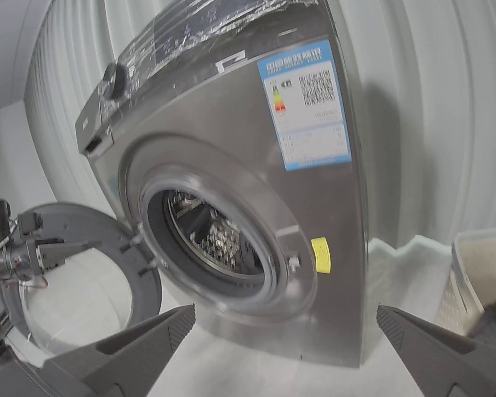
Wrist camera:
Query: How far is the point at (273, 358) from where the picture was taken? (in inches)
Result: approximately 20.2 inches
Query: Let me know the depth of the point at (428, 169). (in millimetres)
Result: approximately 549 millimetres
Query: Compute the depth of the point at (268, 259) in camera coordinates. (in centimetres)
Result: approximately 28.7 centimetres
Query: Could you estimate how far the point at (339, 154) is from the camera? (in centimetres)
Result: approximately 16.4 centimetres
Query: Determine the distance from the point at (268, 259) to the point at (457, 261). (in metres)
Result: approximately 0.381 metres
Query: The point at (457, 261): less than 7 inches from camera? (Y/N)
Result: N
